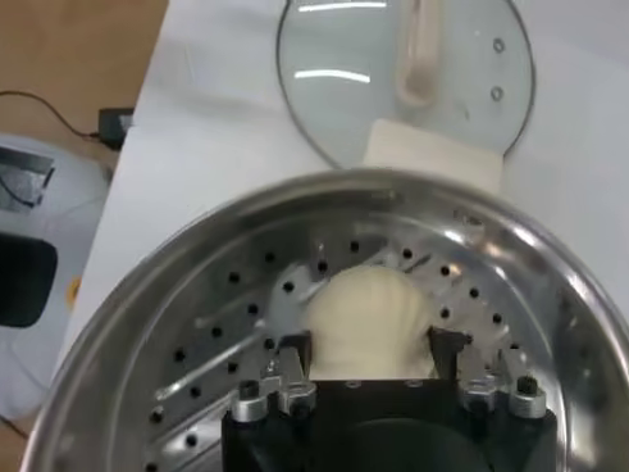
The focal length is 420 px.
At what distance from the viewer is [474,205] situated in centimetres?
21.5

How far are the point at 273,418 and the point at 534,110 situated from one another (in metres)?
0.443

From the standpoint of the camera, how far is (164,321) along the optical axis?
0.245 meters

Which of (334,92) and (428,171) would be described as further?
(334,92)

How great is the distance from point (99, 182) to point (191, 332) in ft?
2.645

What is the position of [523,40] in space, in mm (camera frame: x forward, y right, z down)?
(447, 230, -216)

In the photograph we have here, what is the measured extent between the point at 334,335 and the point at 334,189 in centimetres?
7.9

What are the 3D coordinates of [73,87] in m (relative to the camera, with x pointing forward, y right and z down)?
(1.207, -0.649, -0.400)

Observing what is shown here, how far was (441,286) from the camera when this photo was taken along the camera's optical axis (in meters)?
0.258

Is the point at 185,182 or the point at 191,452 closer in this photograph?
the point at 191,452

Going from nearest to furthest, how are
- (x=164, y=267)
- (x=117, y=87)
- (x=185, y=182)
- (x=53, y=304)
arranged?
(x=164, y=267)
(x=185, y=182)
(x=53, y=304)
(x=117, y=87)

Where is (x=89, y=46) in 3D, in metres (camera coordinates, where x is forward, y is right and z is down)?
(1.226, -0.618, -0.520)

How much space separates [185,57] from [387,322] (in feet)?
1.157

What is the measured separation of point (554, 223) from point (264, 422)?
0.405m

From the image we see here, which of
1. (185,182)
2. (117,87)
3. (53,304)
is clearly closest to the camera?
(185,182)

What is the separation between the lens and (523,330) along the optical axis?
0.248m

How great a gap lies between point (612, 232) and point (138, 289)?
0.474 metres

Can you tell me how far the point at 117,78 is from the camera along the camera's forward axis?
1217 mm

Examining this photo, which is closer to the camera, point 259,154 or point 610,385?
point 610,385

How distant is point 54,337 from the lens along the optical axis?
86.8 cm

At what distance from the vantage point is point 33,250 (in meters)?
0.863

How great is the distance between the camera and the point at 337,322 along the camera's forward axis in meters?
0.229

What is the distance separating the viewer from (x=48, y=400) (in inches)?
7.32
